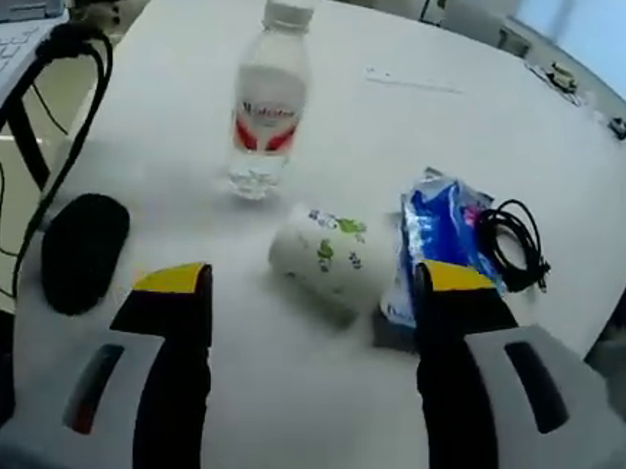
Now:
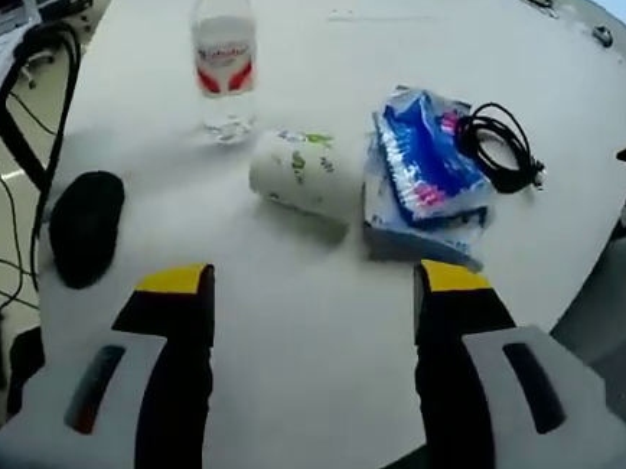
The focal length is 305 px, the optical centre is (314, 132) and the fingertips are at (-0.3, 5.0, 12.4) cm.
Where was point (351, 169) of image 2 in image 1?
[380, 263]
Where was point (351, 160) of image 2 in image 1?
[381, 254]
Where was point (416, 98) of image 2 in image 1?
[445, 187]
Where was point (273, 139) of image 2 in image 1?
[303, 218]
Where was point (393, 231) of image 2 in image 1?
[405, 325]
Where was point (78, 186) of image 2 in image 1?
[83, 205]
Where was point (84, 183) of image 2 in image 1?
[89, 204]
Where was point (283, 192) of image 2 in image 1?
[302, 273]
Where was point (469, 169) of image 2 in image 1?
[483, 265]
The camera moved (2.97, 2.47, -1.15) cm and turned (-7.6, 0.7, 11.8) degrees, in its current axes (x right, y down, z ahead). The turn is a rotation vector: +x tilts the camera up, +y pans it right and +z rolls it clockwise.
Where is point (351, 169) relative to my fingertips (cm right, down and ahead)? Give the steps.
Same point in image 1: (380, 263)
Lens distortion: too large to triangulate
Depth by eye: about 20.7 cm
Right of the camera = (x - centre x) * depth / focal length = (351 - 314) * 20.7 / 305 = 2.5 cm
Down from the camera = (y - centre y) * depth / focal length = (169 - 132) * 20.7 / 305 = 2.5 cm
Offset = (right, down, depth) - fingertips = (2.5, 2.5, 20.7) - (-0.3, 5.0, 12.4) = (2.8, -2.5, 8.3) cm
Between the fingers? no
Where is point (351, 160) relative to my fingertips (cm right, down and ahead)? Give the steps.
Same point in image 1: (381, 254)
Lens distortion: too large to triangulate
Depth by eye: about 21.0 cm
Right of the camera = (x - centre x) * depth / focal length = (351 - 314) * 21.0 / 305 = 2.5 cm
Down from the camera = (y - centre y) * depth / focal length = (160 - 132) * 21.0 / 305 = 1.9 cm
Offset = (right, down, depth) - fingertips = (2.5, 1.9, 21.0) - (-0.3, 5.0, 12.4) = (2.8, -3.1, 8.6) cm
Between the fingers? no
